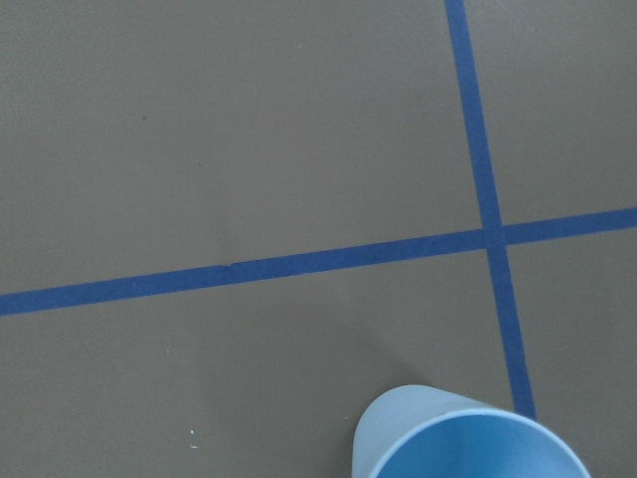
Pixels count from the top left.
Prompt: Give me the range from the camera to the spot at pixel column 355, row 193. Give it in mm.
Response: 233

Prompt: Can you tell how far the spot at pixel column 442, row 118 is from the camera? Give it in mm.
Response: 238

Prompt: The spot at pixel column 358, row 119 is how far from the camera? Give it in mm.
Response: 236

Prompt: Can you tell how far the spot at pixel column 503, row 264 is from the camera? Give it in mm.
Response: 233

